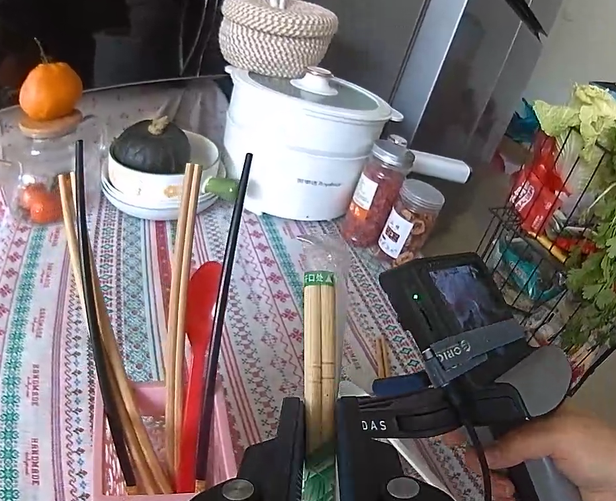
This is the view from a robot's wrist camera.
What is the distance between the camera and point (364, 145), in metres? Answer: 0.533 m.
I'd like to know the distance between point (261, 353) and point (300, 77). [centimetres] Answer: Looks like 40.4 cm.
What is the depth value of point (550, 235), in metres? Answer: That's 0.536 m.
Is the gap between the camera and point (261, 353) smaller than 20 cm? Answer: No
